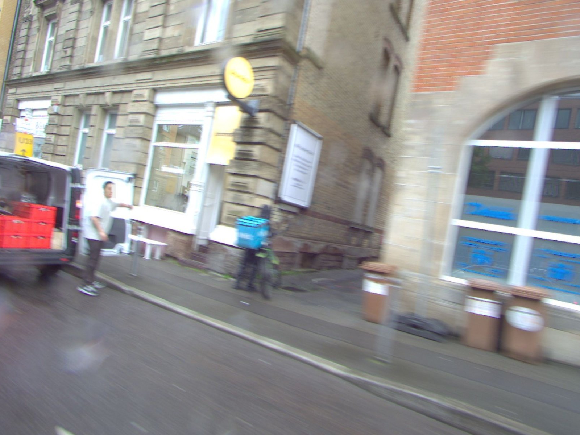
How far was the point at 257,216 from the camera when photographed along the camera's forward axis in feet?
21.2

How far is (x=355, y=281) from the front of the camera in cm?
979

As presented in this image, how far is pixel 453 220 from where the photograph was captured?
5756 mm

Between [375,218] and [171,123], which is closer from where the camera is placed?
[171,123]

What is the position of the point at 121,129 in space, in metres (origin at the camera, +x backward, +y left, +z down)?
(-10.97, 5.07, -2.54)

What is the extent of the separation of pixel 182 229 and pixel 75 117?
7.33m

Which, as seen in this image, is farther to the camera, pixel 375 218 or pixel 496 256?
pixel 375 218

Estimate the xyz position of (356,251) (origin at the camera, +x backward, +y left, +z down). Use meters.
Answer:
(-12.56, -2.36, 1.15)

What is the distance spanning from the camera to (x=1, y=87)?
18.4m

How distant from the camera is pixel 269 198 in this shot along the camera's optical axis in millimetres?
8157

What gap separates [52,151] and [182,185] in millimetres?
5458

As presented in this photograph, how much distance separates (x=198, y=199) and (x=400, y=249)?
5.21 meters

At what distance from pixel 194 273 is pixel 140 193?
3.81 metres

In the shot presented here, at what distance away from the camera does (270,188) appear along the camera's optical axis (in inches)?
320

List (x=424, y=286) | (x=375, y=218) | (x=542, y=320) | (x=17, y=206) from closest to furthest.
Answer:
(x=542, y=320), (x=424, y=286), (x=17, y=206), (x=375, y=218)

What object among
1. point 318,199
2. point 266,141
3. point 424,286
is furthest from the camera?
point 318,199

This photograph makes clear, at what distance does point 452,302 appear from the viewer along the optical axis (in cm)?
540

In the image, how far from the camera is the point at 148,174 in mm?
10374

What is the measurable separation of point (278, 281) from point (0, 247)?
4627 mm

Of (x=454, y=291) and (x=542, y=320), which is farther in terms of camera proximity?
(x=454, y=291)

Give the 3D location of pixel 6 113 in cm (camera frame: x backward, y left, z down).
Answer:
(-1578, 1220, -432)

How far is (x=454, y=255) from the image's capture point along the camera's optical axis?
19.0ft

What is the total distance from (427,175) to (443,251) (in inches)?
48.1
